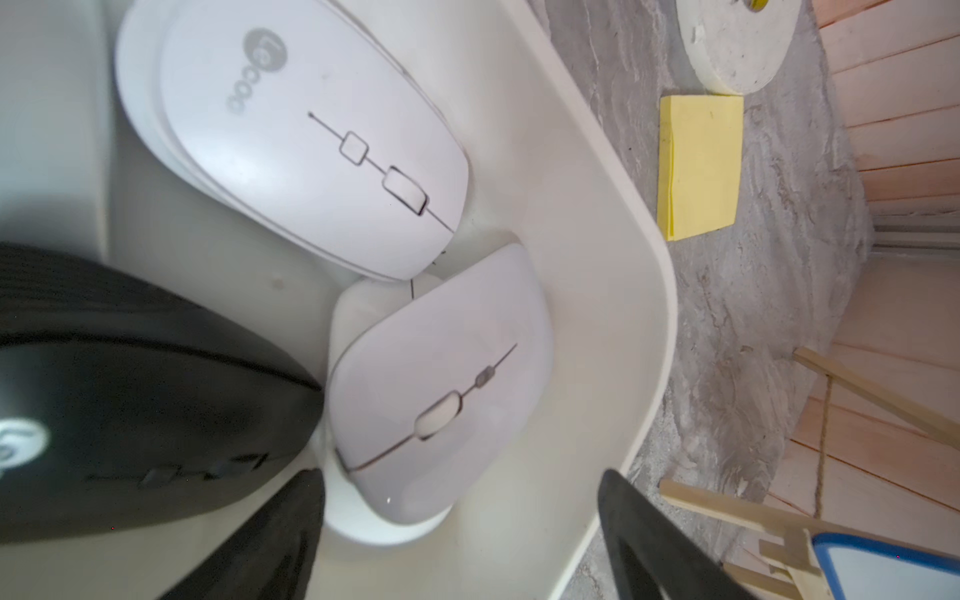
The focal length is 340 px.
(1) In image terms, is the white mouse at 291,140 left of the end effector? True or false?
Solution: true
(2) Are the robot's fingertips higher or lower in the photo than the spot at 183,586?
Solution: higher
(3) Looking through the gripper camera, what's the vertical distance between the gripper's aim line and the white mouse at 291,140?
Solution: 82 mm up
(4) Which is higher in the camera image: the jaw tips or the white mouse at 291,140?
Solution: the white mouse at 291,140
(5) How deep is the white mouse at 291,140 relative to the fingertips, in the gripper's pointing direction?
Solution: around 34 mm
